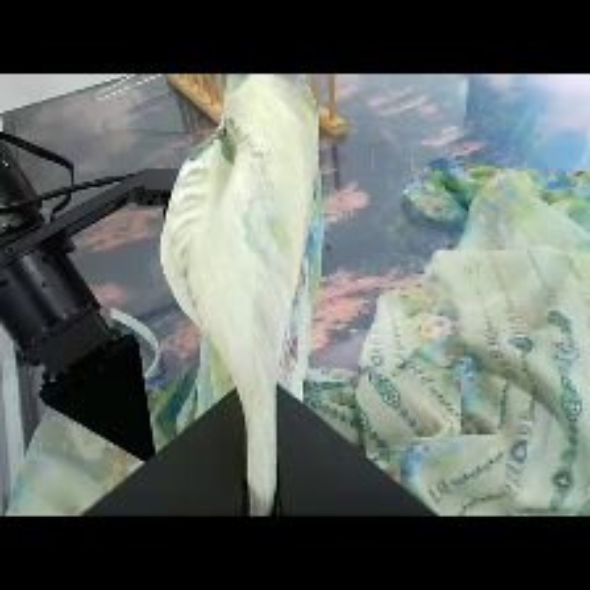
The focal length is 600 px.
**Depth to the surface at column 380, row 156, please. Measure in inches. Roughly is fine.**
Its depth is about 30 inches.

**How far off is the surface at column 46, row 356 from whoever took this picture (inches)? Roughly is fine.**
It's roughly 14 inches from the lens.

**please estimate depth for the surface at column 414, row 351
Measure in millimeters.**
About 550 millimeters from the camera.

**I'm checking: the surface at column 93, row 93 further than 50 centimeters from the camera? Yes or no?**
Yes

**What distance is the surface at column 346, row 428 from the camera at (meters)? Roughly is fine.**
I'd estimate 0.50 meters.

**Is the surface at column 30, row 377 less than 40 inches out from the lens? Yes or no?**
Yes

